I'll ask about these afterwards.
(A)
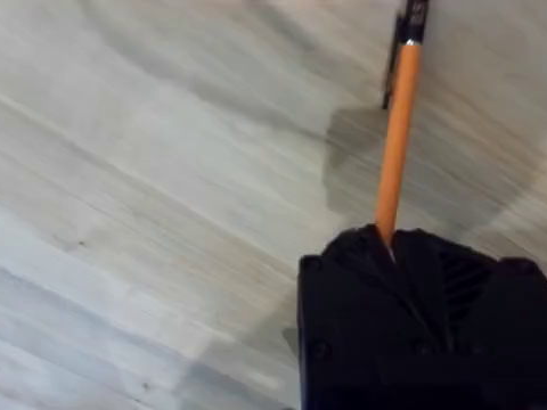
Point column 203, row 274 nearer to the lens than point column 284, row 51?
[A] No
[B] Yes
[A]
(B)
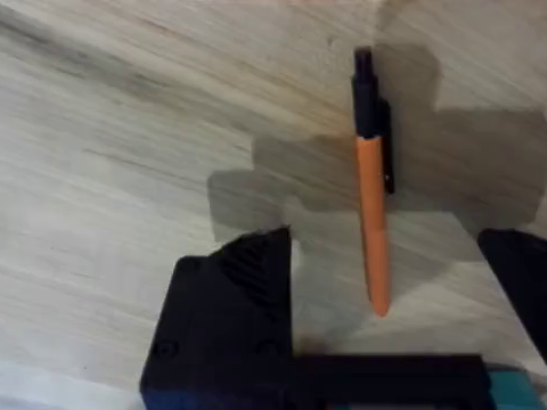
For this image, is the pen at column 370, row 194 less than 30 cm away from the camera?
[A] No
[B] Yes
[B]
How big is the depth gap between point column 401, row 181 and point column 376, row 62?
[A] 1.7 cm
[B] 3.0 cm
[B]
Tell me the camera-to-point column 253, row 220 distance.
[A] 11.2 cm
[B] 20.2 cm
[B]
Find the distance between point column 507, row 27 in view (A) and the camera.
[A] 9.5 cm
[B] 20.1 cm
[B]
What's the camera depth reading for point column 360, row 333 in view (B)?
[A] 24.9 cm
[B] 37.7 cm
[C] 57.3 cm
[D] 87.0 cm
[A]
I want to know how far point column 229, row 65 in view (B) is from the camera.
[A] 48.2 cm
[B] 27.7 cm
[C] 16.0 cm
[C]
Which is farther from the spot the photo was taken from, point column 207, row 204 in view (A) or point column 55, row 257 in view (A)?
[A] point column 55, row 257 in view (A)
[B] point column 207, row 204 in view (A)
[A]
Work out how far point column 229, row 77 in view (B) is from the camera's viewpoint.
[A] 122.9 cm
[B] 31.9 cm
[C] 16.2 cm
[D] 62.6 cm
[C]
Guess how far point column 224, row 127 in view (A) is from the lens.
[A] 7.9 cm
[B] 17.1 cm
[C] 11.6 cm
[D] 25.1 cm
[D]
